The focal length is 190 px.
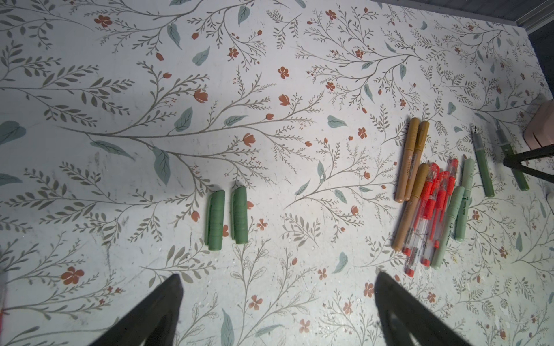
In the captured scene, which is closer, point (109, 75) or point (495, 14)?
point (109, 75)

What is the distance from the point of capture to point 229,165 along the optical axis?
22.5cm

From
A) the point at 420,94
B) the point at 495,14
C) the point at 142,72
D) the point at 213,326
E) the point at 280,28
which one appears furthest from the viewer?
the point at 495,14

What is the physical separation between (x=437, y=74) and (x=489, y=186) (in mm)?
209

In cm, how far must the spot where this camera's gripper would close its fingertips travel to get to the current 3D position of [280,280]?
13.5

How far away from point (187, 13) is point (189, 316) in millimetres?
326

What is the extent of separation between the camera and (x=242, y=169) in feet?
0.749

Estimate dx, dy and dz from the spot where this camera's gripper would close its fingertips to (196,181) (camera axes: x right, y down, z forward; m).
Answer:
(-0.087, -0.041, 0.116)

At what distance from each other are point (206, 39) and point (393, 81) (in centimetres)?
29.9

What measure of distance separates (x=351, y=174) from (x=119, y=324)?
262mm

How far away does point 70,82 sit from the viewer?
196 mm

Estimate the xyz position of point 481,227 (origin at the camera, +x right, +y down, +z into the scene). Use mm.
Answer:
(340, 85, 322)

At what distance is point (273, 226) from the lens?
0.740 ft

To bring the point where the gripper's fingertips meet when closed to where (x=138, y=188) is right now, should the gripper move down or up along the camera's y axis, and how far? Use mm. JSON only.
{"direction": "up", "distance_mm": 36}

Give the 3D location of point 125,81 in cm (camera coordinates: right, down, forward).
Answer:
(-16.5, -9.3, 21.1)

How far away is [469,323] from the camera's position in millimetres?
277

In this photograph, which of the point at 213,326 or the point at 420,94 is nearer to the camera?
the point at 213,326

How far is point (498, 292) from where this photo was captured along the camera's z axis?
0.304 meters

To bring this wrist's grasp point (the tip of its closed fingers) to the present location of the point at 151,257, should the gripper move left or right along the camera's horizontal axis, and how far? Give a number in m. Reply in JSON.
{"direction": "left", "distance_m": 0.121}

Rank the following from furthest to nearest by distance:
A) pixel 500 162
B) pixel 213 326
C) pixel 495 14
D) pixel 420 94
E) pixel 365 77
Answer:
1. pixel 495 14
2. pixel 500 162
3. pixel 420 94
4. pixel 365 77
5. pixel 213 326

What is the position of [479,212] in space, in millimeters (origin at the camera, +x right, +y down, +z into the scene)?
(344, 62, 328)

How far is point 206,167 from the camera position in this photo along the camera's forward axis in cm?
21.7

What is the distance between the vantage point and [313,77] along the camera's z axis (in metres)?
0.283

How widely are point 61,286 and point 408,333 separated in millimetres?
252

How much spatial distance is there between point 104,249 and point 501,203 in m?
0.585

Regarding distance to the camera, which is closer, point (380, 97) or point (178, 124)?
point (178, 124)

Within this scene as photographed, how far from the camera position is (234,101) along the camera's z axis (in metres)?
0.242
